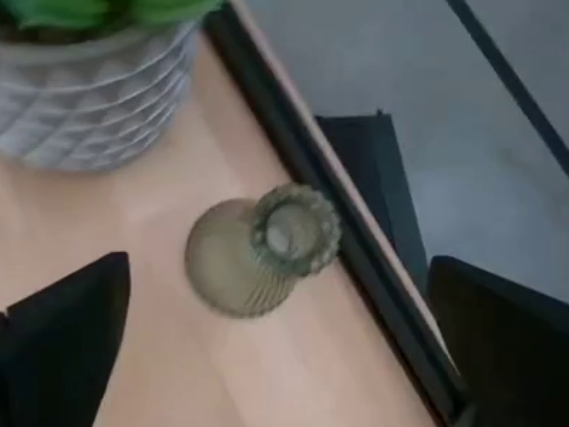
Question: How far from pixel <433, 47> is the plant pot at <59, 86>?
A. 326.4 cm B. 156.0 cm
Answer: B

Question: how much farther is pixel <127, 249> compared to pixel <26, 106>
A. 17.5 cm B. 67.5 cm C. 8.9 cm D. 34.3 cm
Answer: C

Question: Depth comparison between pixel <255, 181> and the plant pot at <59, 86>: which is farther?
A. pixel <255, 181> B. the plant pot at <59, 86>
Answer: A

